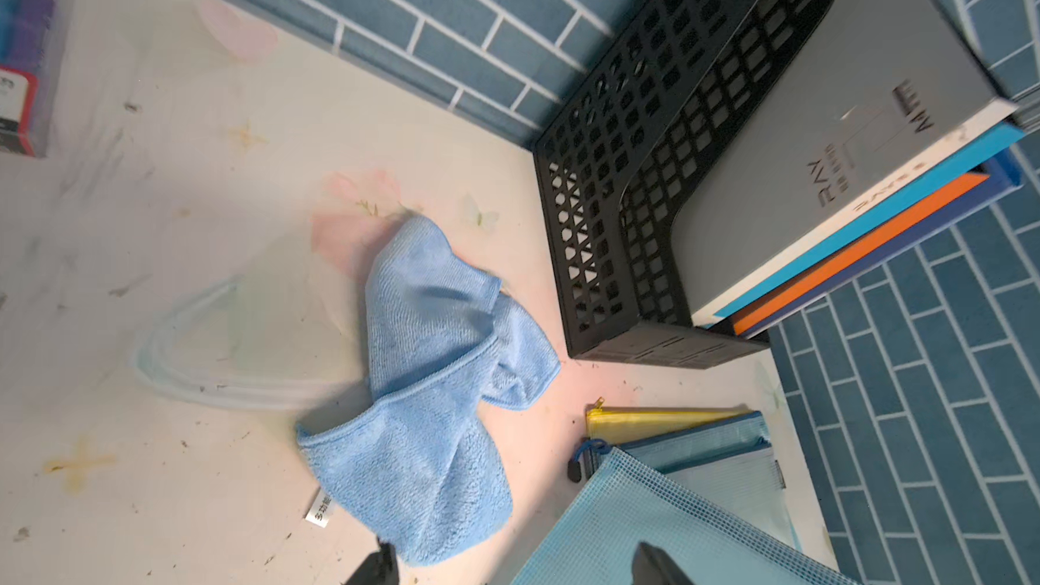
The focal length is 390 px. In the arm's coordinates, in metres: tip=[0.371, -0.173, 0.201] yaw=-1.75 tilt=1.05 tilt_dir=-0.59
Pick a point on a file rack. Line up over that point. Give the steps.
File rack: pixel (609, 212)
Spot straight below the gripper: (331, 541)
Offset right in the image ≈ 0.178 m
Offset up in the image ≈ 0.259 m
Image right, in the arm's axes = (cos(yaw), sin(yaw)) = (cos(-1.75), sin(-1.75)) = (-0.178, -0.984)
Image up, in the arm's axes = (-sin(yaw), cos(yaw)) = (0.984, -0.178)
Move = offset right × image right + offset up × image up = 0.178 × (-0.178, -0.984) + 0.259 × (0.984, -0.178) = (0.223, -0.221) m
Target = tip + move = (0.371, -0.173) + (0.223, -0.221) = (0.594, -0.394) m
Length of the move = √(0.223² + (-0.221)²) = 0.314 m
Lined up to begin with (within 0.02 m)? 0.314 ≥ 0.02, so no
